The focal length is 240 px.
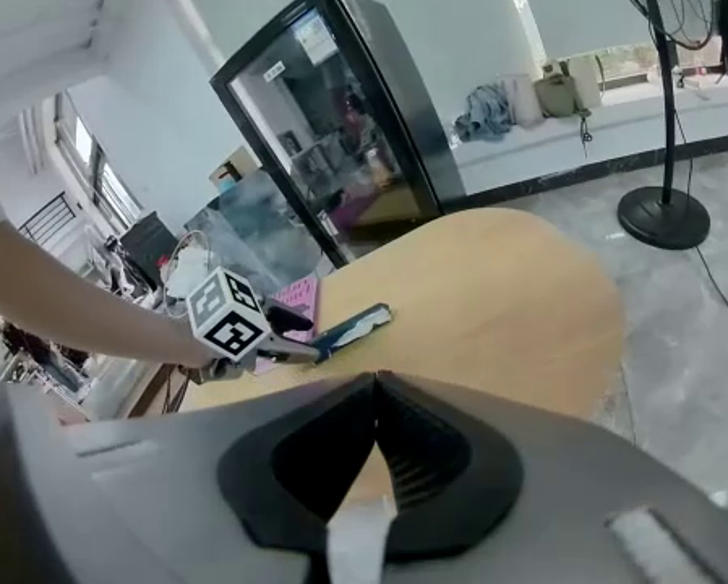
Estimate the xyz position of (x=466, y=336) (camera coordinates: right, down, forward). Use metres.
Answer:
(0.144, 0.066, 0.334)

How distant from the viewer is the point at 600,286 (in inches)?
9.98

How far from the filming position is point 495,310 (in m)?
0.333

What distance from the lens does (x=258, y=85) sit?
1.424 feet

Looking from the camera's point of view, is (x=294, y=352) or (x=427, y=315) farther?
(x=427, y=315)

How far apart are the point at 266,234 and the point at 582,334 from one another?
1.554 meters

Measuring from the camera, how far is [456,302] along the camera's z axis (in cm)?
38.2

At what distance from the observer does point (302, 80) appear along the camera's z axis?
1.350 feet

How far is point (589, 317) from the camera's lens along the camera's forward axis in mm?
244

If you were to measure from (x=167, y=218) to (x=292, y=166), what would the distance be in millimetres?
2810

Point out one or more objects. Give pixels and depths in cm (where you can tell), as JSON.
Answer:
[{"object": "glass-fronted cabinet", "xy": [342, 111]}, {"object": "tabletop", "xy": [508, 289], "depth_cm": 34.2}, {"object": "blue packet", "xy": [357, 325], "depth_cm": 42.2}]

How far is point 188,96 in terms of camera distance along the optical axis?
118.7cm

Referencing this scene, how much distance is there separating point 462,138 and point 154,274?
2.762 metres

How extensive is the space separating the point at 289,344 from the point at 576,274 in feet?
1.416

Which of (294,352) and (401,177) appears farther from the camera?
(401,177)

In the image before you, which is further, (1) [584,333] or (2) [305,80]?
(2) [305,80]

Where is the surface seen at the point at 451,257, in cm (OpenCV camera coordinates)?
(17.2, -6.6, 45.9)

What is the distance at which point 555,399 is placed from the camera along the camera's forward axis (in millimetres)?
218
